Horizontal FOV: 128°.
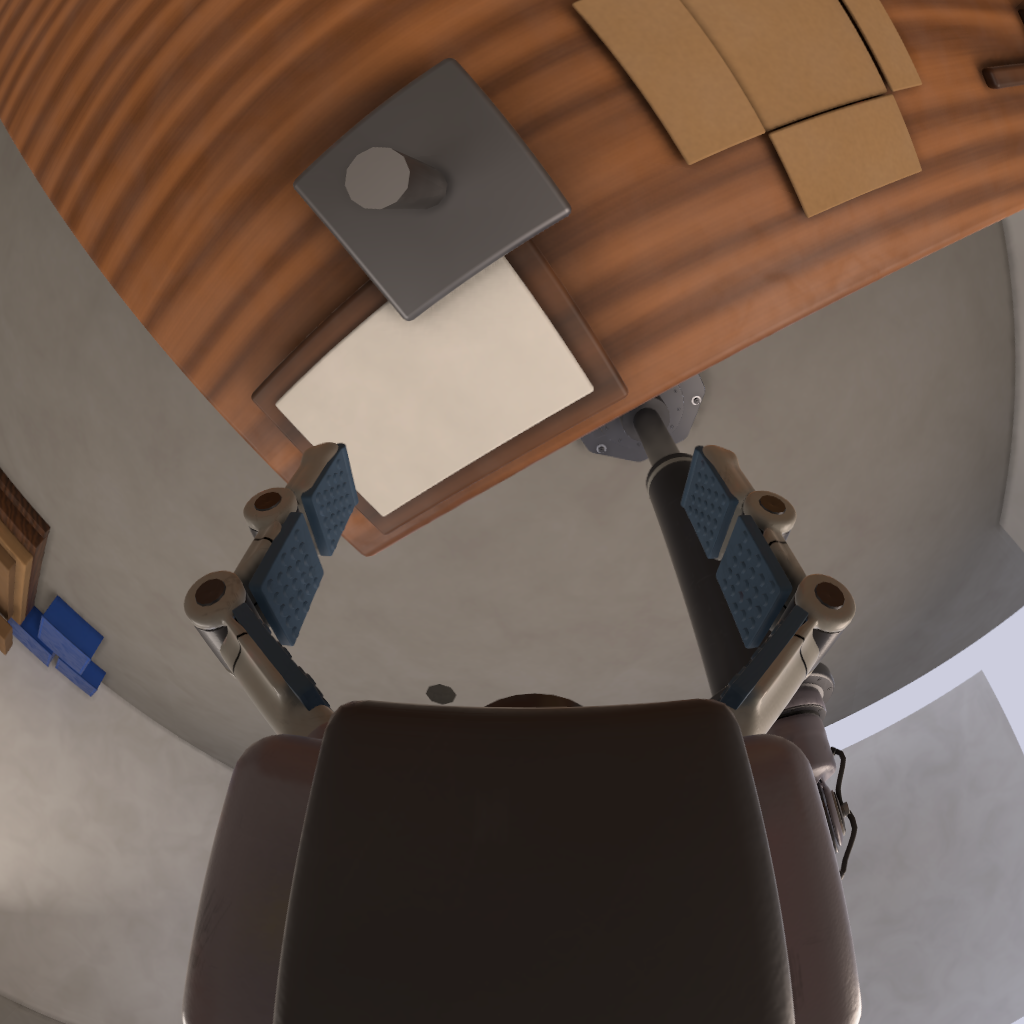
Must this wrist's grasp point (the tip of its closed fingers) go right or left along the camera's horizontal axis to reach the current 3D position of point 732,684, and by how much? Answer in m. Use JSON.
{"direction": "right", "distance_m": 0.035}

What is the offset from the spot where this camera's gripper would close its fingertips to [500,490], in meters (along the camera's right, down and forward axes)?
(-0.036, -0.050, 1.205)

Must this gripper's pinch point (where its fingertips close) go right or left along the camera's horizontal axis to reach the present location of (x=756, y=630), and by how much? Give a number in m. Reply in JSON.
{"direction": "right", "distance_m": 0.054}

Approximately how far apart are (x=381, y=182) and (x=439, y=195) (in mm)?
72

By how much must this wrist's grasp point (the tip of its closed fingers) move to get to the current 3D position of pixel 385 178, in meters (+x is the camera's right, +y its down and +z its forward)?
(-0.050, -0.112, -0.005)

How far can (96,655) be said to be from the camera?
2.31 meters

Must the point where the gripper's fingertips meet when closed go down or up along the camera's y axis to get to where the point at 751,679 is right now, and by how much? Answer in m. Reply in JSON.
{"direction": "down", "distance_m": 0.042}

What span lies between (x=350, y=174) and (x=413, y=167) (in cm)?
2.5

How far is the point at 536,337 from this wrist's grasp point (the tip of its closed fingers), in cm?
17.3

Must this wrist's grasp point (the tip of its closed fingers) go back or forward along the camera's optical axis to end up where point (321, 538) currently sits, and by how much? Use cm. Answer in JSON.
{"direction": "back", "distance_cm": 2.0}

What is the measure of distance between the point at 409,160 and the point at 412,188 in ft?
0.04

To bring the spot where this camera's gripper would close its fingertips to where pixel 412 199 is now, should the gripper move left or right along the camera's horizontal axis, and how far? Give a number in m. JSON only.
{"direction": "left", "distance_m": 0.044}

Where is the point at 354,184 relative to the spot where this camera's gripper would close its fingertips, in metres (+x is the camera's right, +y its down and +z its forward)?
(-0.062, -0.111, -0.004)

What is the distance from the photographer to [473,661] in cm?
187.8

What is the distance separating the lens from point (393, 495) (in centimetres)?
35.8

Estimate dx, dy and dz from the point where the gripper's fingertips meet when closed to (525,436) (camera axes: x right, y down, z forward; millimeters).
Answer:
(7, -42, 191)

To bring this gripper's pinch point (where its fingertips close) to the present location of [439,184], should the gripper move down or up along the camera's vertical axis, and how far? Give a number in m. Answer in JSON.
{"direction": "up", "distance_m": 0.151}

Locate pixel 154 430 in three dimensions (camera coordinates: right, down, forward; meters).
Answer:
(-1.227, -0.280, 1.221)

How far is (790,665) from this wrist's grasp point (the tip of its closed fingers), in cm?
9.3

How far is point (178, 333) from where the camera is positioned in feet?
1.00
